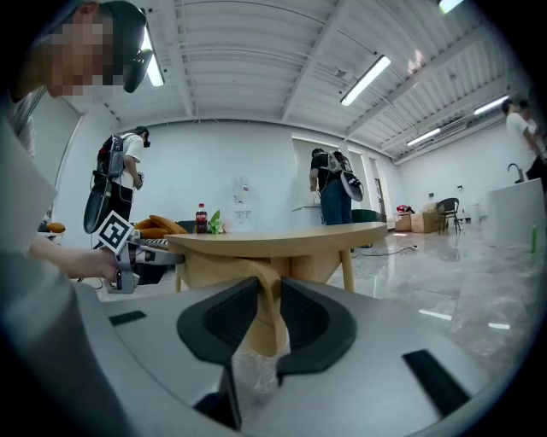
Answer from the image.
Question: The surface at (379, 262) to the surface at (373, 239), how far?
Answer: 1.506 meters

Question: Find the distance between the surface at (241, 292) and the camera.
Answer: 0.071 meters

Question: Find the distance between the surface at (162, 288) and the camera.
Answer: 0.804 meters

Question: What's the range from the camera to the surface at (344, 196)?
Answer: 1.661 meters

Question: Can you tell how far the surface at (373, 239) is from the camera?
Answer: 0.111 meters

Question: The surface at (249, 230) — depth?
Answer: 1.870 meters

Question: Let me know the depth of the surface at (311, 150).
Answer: 2.962 meters

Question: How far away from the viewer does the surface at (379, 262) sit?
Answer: 1.093 meters

